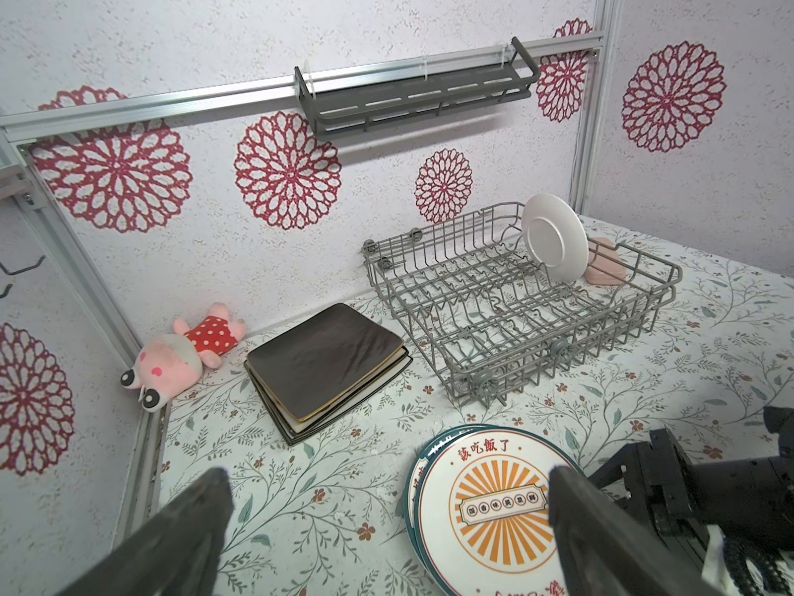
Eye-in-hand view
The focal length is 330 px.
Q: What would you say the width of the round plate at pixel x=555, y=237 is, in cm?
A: around 11.6 centimetres
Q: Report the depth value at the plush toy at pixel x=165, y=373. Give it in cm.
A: around 56.2 centimetres
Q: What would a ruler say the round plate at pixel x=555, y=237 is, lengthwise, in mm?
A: around 173 millimetres
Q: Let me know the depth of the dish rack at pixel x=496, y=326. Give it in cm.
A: around 62.7 centimetres
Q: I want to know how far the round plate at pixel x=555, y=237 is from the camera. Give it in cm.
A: around 63.4 centimetres
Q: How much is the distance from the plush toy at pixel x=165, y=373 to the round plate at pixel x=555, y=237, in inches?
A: around 28.8 inches
